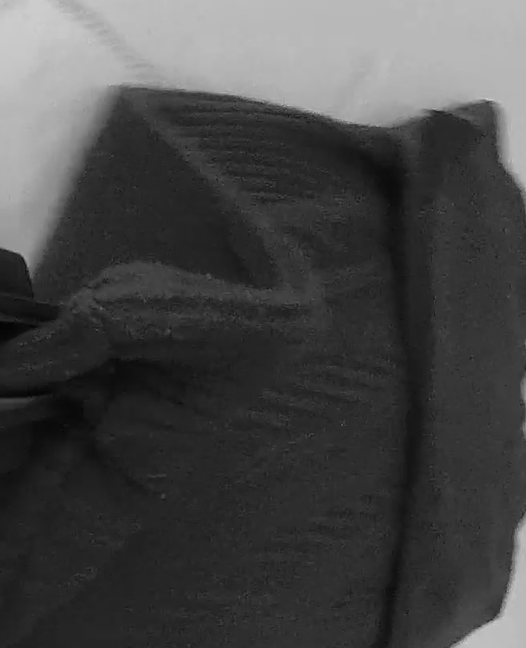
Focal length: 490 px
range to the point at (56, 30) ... 16.2 cm
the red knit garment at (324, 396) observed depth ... 23.9 cm
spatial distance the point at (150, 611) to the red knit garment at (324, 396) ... 13.2 cm
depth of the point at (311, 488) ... 23.9 cm
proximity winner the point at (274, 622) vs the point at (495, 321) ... The point at (274, 622)
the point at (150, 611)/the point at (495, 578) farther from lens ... The point at (495, 578)
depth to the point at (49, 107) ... 16.6 cm
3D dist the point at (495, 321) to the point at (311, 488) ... 17.7 cm
